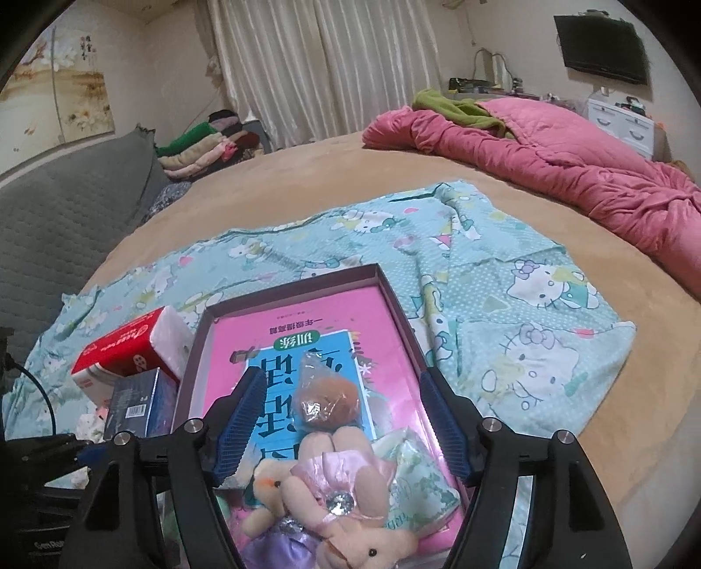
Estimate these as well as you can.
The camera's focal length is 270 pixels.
Pixel (359, 307) closer than pixel (150, 229)?
[1] No
[2] Yes
2
Check whether pixel (281, 194) lies at a greater depth than pixel (532, 322).
[1] No
[2] Yes
2
What's the camera's distance to pixel (319, 111)?
[1] 218.9 cm
[2] 124.2 cm
[3] 385.8 cm
1
